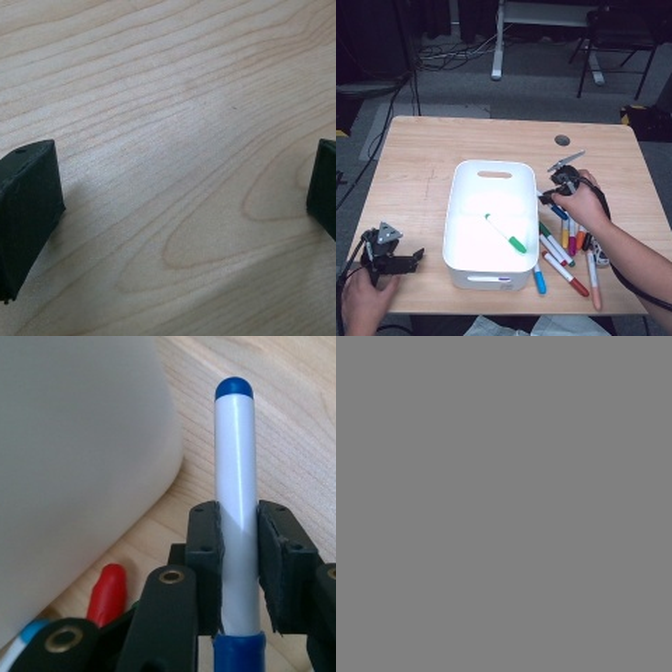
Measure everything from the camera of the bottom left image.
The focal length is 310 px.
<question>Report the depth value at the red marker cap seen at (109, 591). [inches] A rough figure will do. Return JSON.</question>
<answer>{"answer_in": 6}</answer>
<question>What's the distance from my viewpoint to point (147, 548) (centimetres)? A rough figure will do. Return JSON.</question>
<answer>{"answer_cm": 16}</answer>
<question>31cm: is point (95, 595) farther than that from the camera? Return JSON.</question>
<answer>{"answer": false}</answer>
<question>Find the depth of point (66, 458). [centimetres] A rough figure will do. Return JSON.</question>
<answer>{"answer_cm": 8}</answer>
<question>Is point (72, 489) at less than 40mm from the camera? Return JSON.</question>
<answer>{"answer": false}</answer>
